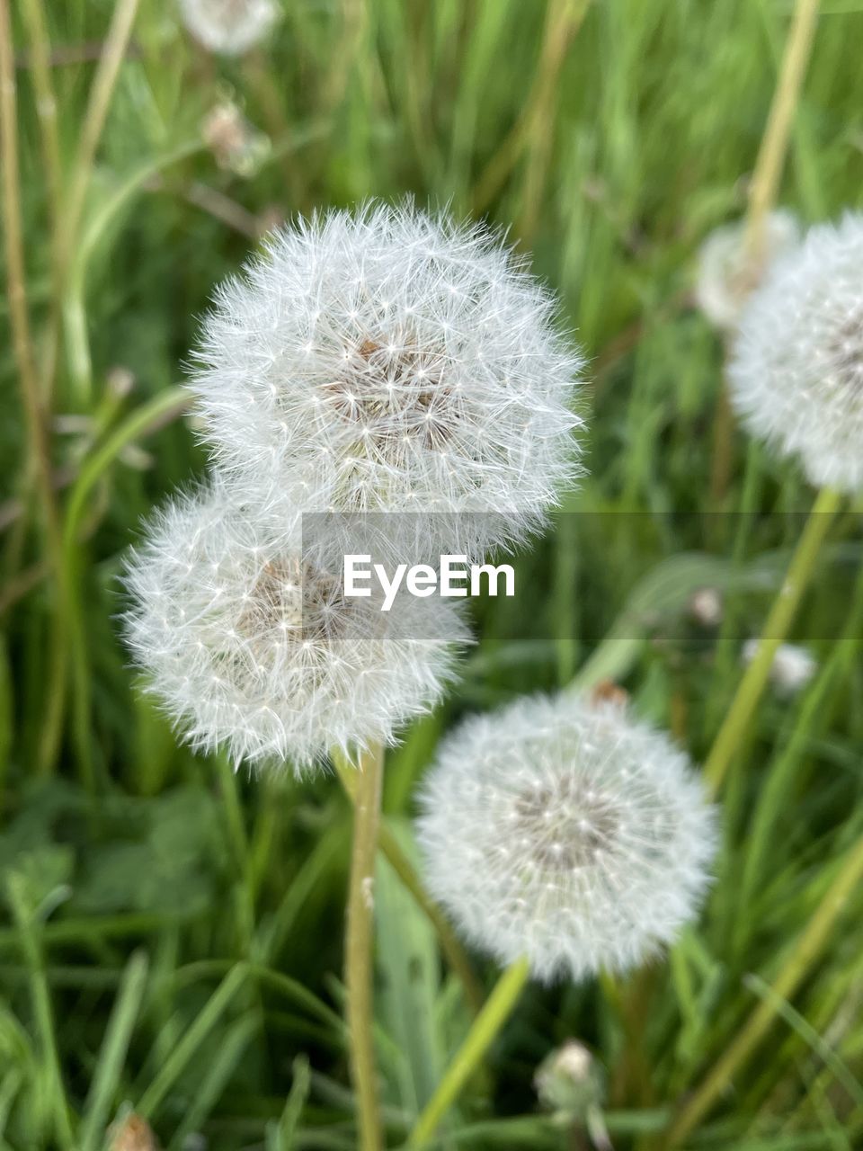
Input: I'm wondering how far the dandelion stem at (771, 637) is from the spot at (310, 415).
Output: 9.5 cm.
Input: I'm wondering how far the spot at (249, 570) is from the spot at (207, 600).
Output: 0.6 cm.
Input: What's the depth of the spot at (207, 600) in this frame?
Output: 19.8 cm.
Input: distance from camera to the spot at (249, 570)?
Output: 19.8 cm.
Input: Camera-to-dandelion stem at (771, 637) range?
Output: 25.0 cm.
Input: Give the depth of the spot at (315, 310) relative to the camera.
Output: 18.8 cm.
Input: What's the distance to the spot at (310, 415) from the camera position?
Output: 18.5 cm.
